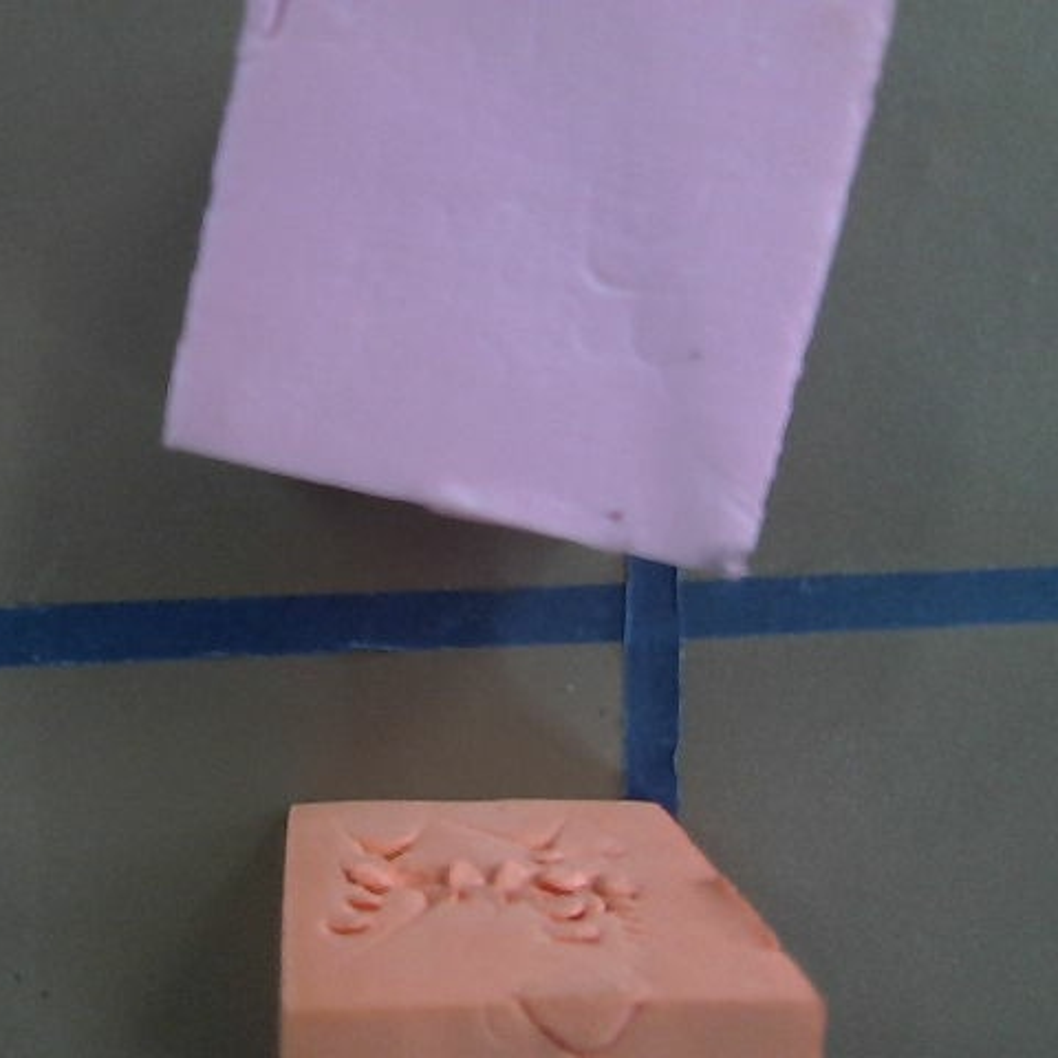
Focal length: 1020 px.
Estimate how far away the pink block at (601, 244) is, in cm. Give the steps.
Real size ≈ 6.1 cm
Edge pixels: (217, 166), (822, 290)
Size in pixels = √((822 - 217)² + (290 - 166)²) = 618 px
Distance = focal length · real size / size in pixels = 1020 · 6.1 / 618 = 10.1 cm
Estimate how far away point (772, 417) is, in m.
0.105
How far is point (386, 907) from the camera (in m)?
0.127
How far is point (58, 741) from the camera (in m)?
0.162
